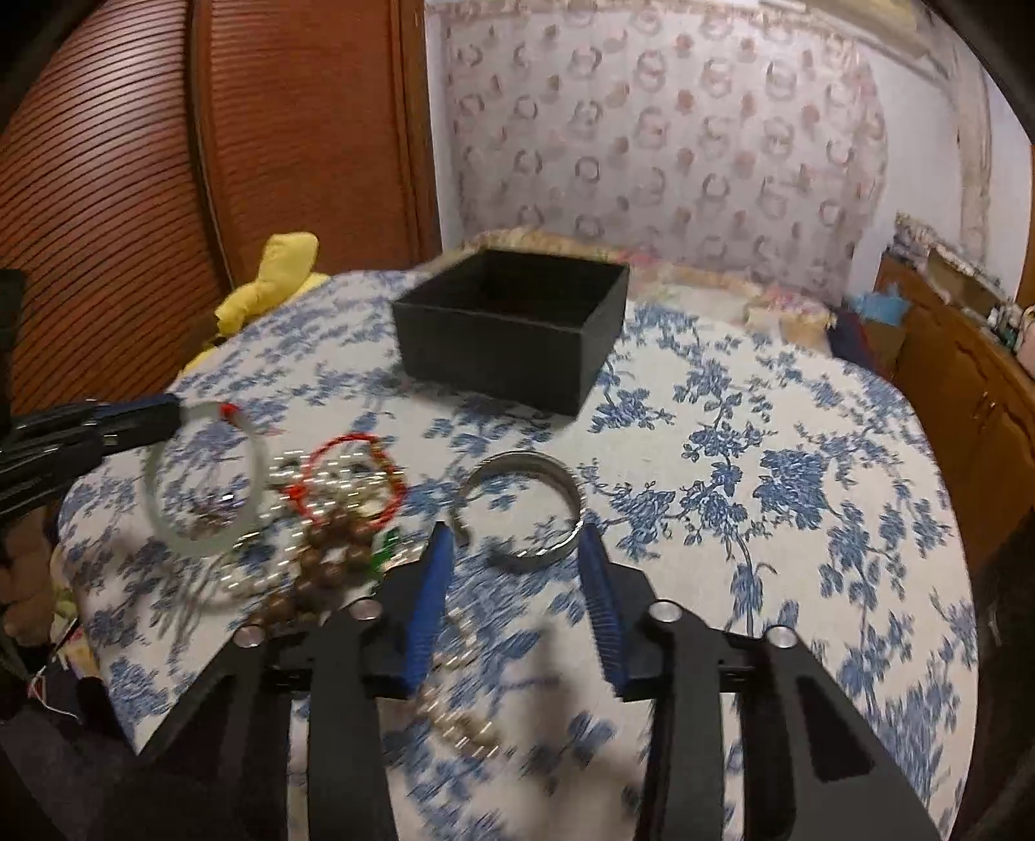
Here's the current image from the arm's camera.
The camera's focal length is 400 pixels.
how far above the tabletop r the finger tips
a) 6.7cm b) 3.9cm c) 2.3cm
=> b
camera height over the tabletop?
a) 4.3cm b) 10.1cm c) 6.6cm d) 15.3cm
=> d
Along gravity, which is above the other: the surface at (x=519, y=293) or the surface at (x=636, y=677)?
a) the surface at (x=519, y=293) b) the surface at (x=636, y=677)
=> b
